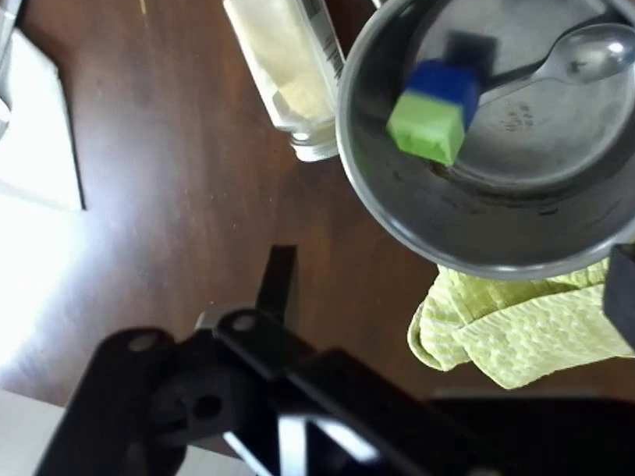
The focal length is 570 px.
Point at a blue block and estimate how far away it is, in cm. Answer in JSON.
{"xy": [445, 85], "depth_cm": 29.0}
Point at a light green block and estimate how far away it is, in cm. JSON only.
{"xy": [427, 126], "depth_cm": 28.5}
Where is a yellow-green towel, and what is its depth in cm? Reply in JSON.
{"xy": [544, 328], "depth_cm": 37.3}
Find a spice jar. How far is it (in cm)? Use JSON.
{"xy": [288, 54], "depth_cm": 31.5}
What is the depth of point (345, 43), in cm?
34.4
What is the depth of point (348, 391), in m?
0.09
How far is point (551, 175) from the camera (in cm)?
31.4
